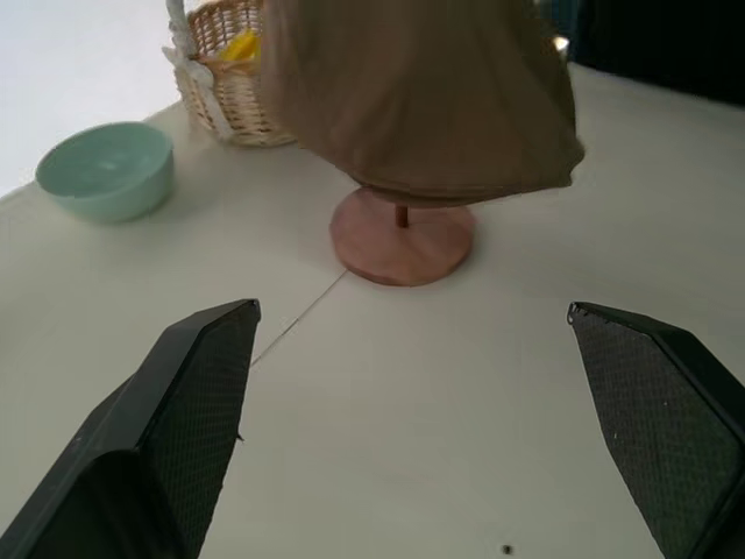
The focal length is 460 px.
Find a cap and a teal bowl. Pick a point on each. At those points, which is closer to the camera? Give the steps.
Cap: at (419, 98), depth ≈ 24.4 cm
Teal bowl: at (108, 169), depth ≈ 50.7 cm
Depths: 24.4 < 50.7
Answer: cap
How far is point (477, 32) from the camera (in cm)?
23.2
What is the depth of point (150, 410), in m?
0.061
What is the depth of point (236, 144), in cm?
55.6
